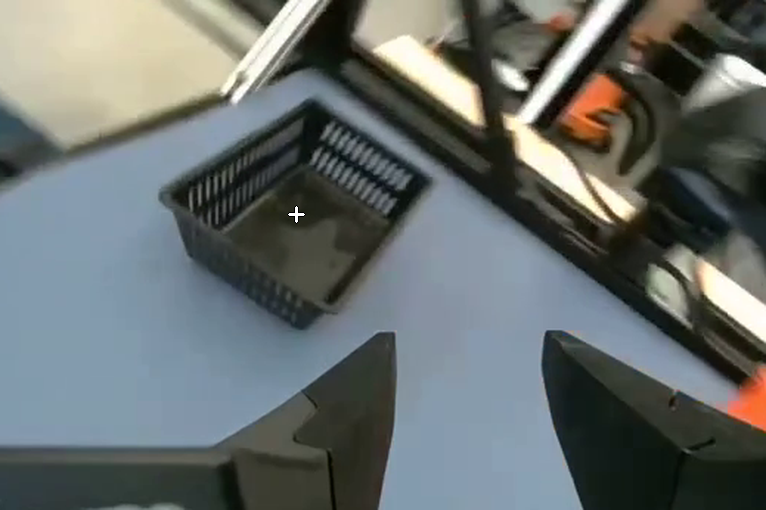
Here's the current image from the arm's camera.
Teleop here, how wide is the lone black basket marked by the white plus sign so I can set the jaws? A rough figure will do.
around 0.12 m
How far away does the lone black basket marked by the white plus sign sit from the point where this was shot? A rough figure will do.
around 0.34 m
